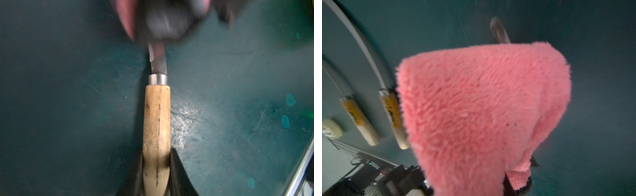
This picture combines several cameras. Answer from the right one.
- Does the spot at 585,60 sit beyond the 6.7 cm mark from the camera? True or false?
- true
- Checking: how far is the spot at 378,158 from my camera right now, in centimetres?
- 41.0 cm
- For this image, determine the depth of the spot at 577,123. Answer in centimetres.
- 12.8 cm
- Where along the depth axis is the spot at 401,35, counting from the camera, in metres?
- 0.152 m
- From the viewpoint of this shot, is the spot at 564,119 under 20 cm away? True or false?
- true
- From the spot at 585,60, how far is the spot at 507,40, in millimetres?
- 73 mm
